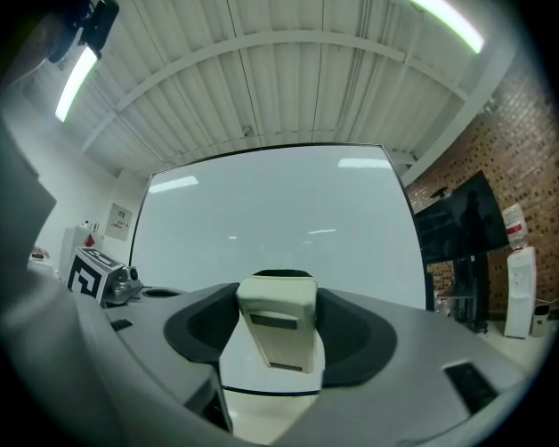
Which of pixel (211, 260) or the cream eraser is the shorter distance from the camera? cream eraser
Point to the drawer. No drawer visible.
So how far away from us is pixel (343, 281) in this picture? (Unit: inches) 13.7
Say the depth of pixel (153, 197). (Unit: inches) 19.6
